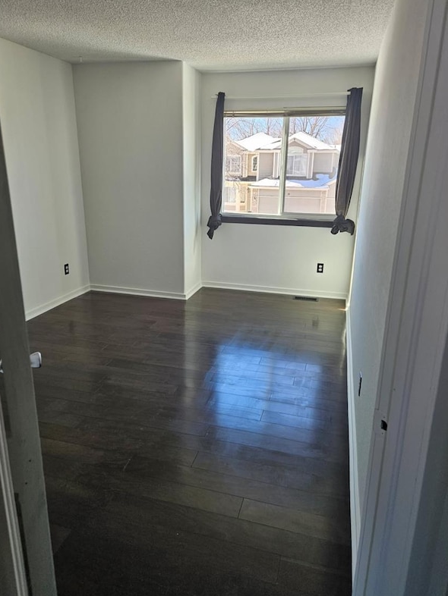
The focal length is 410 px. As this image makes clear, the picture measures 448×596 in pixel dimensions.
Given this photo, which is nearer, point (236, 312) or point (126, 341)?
point (126, 341)

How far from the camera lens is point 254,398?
2.70 m

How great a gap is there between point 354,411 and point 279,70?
3728mm

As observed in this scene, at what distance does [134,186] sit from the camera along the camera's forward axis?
4663 mm

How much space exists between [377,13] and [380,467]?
2.97 meters

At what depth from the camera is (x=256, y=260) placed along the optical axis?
5079 millimetres

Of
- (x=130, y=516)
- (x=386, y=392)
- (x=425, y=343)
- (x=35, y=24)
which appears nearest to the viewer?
(x=425, y=343)

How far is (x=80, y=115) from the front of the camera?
4.58 meters

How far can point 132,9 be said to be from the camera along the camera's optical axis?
2.80 meters

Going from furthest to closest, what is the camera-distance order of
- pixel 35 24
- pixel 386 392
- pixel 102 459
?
pixel 35 24
pixel 102 459
pixel 386 392

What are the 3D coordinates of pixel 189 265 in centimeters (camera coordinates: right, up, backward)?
(-41, 39, -489)

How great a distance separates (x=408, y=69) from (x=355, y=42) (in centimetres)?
217

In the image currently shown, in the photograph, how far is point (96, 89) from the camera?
445cm

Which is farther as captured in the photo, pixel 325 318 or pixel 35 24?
pixel 325 318

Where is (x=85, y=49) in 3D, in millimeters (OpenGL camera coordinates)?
(-1288, 2313, -3849)

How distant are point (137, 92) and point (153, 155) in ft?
2.11

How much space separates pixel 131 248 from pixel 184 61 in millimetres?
2056

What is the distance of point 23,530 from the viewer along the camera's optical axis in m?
0.89

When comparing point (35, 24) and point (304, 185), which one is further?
point (304, 185)

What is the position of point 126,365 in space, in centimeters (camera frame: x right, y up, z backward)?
(-75, -52, -315)

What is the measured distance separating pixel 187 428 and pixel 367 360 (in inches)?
43.4

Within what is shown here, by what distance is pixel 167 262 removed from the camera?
15.7 feet

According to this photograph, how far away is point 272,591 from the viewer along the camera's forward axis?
144 centimetres
